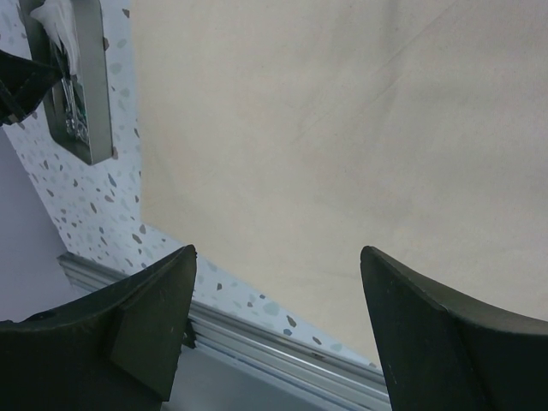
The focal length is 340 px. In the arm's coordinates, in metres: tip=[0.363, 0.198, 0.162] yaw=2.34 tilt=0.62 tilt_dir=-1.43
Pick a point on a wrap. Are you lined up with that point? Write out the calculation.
Wrap: at (276, 250)
Spot straight below the gripper: (375, 151)
Offset right in the image ~ -0.092 m
Offset up in the image ~ -0.132 m
Image right, in the arm's axes = (cos(yaw), sin(yaw)) = (cos(2.34), sin(2.34)) = (-0.696, 0.718)
Image up, in the arm's axes = (-sin(yaw), cos(yaw)) = (-0.718, -0.696)
Move = offset right * image right + offset up * image up = -0.092 * (-0.696, 0.718) + (-0.132) * (-0.718, -0.696) = (0.159, 0.026) m
Goal = tip + move = (0.363, 0.198) + (0.159, 0.026) = (0.522, 0.224) m
Length of the move = sqrt(0.159**2 + 0.026**2) = 0.161 m
Lined up (within 0.02 m)? 0.161 >= 0.02, so no
